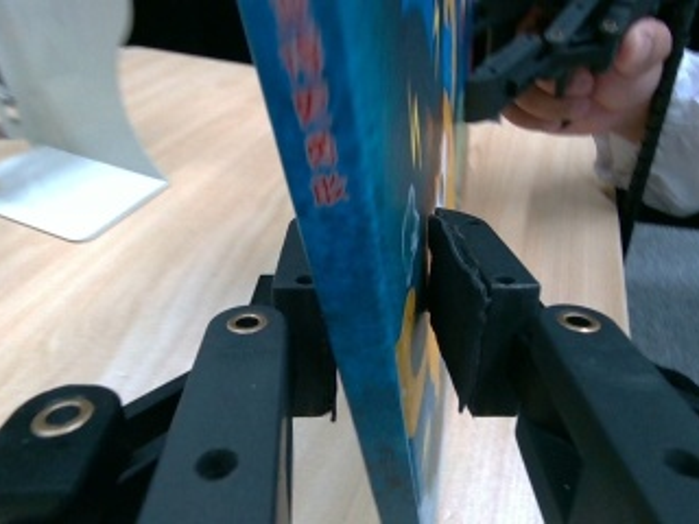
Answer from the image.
Prompt: Roughly how far is point <263, 180> from point <66, 75> in the actual scene? (Unit: cm)
Response: 15.7 centimetres

Prompt: How far from point <241, 116> is the book at <359, 164>? (Unit: cm)
Response: 44.0 centimetres

Prompt: the depth at point <66, 75>? (Unit: cm)
Response: 34.0 centimetres

